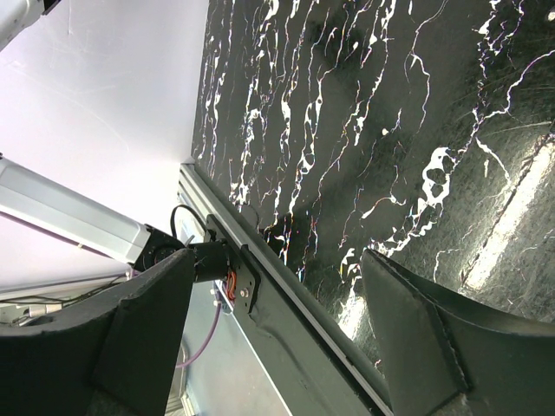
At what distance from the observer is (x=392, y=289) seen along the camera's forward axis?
0.356 feet

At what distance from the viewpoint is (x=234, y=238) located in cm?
54.8

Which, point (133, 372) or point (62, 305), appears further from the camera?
point (62, 305)

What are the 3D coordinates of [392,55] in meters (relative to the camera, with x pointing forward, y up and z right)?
(0.277, 0.128, 0.092)

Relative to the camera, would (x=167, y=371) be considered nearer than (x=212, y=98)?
Yes

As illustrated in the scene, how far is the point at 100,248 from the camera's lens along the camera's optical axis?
0.44 m

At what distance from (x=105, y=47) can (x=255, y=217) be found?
16.46 inches

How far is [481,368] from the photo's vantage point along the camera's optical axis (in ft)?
0.20

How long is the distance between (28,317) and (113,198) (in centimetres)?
30.5

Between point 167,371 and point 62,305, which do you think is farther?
point 62,305

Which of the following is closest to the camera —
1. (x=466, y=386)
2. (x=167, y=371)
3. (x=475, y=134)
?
(x=466, y=386)

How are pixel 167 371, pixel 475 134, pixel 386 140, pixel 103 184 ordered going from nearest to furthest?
pixel 167 371 < pixel 475 134 < pixel 386 140 < pixel 103 184

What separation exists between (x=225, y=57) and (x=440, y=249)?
0.46 m

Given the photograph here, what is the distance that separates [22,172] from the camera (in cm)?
39.4

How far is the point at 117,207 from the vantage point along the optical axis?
758 mm

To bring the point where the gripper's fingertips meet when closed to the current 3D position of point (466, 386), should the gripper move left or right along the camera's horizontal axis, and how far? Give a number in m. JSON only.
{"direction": "right", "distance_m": 0.038}

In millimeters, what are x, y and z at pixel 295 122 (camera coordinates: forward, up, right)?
(396, 104, 17)

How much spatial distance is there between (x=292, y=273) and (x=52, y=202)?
30.7cm

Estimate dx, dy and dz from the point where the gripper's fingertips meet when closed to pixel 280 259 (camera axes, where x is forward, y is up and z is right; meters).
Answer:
(0.294, -0.043, 0.001)

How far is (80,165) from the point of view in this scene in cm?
67.7

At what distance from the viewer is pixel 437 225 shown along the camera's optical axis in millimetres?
251

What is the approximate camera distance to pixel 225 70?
550mm

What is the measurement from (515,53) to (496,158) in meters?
0.06

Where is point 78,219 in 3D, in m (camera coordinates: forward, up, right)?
(0.427, -0.010, -0.257)

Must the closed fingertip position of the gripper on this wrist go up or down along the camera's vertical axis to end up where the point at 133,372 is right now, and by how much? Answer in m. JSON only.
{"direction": "down", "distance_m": 0.023}

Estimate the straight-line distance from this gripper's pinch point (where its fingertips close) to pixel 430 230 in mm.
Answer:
157

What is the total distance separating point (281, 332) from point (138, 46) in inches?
21.93
